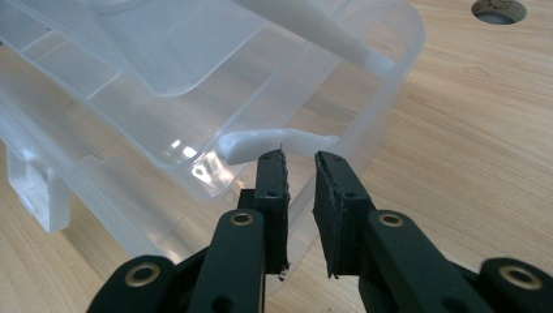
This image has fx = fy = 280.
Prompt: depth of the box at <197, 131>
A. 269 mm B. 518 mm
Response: A.

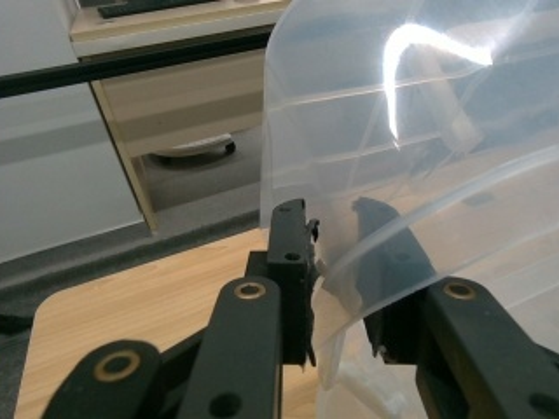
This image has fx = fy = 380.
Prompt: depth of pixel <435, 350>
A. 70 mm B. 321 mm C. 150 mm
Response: A.

